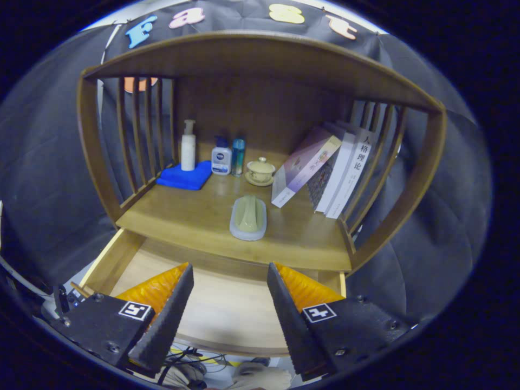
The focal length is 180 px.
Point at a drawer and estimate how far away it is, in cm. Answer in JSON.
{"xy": [220, 303], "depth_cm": 31.0}
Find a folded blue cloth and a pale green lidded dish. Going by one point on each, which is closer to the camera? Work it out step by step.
Folded blue cloth: pixel (185, 176), depth ≈ 49.0 cm
Pale green lidded dish: pixel (248, 216), depth ≈ 32.6 cm
Depths: 32.6 < 49.0
Closer: pale green lidded dish
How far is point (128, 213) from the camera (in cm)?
36.3
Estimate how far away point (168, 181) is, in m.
0.471
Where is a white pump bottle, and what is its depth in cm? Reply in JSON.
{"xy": [188, 146], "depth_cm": 50.5}
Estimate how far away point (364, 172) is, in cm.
31.5
